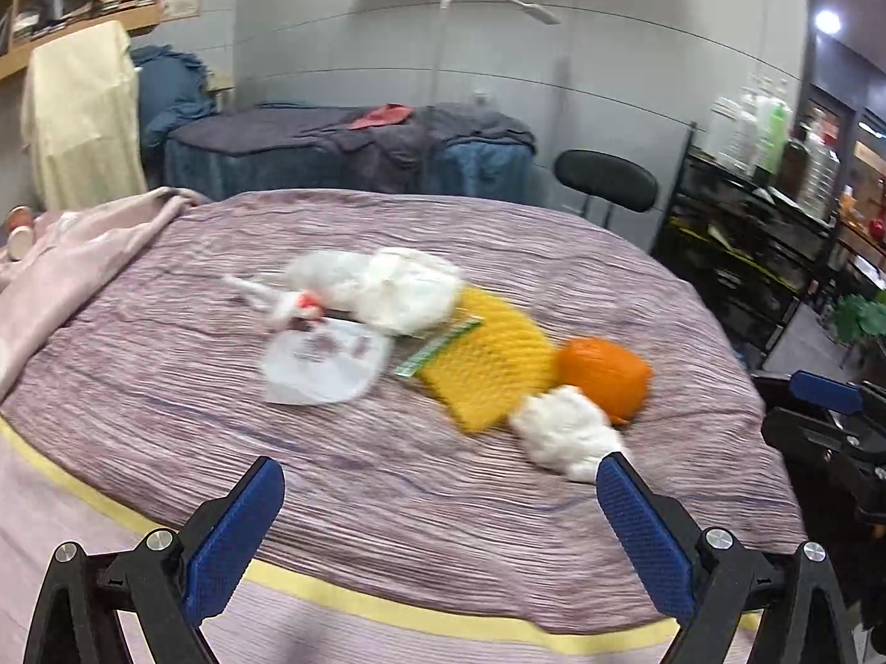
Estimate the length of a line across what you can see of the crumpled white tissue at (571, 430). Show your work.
Actual size ≈ 5.4 cm
Edges: (531, 463), (600, 408)
Size in the image = sqrt((600 - 531)^2 + (463 - 408)^2) = 88 px
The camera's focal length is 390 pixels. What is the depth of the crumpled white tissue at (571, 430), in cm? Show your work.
Depth = focal length * actual size / size in the image = 390 * 5.4 / 88 = 23.9 cm
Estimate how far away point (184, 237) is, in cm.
42.3
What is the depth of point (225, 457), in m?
0.178
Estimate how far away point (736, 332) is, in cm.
66.0
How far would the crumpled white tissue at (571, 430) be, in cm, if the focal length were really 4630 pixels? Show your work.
Depth = focal length * actual size / size in the image = 4630 * 5.4 / 88 = 284.1 cm
